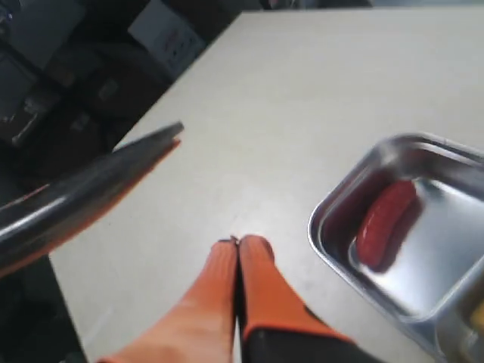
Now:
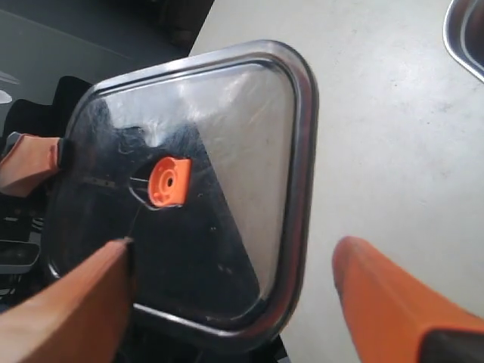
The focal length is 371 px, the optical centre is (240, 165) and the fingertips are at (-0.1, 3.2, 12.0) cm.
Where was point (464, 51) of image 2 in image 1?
[321, 248]
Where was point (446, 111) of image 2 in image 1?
[308, 289]
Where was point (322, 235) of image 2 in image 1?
out of view
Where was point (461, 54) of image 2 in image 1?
[319, 249]
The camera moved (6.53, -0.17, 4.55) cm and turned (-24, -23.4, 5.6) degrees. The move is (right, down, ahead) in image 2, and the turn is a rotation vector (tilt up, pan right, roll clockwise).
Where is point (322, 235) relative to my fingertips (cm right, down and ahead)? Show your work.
Same point in image 1: out of view, so can't triangulate
Depth ≈ 37.1 cm
Right of the camera = (x - centre x) * depth / focal length = (322 - 240) * 37.1 / 371 = 8.2 cm
Down from the camera = (y - centre y) * depth / focal length = (235 - 165) * 37.1 / 371 = 7.0 cm
Offset = (right, down, depth) - fingertips = (8.2, 7.0, 37.1) - (-0.1, 3.2, 12.0) = (8.3, 3.8, 25.1) cm
If I closed now, would that point be between the fingertips? no
